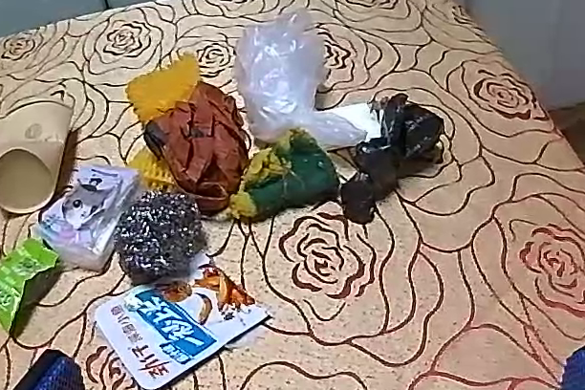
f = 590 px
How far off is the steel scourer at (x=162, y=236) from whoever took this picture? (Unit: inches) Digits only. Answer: 13
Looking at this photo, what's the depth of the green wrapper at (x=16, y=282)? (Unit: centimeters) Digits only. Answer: 32
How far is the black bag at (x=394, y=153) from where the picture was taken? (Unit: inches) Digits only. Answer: 14
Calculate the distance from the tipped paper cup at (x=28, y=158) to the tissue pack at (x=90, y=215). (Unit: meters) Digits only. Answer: 0.07
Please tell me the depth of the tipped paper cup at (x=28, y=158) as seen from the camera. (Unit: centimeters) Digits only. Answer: 38
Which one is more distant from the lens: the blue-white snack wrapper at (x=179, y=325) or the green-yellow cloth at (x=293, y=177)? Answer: green-yellow cloth
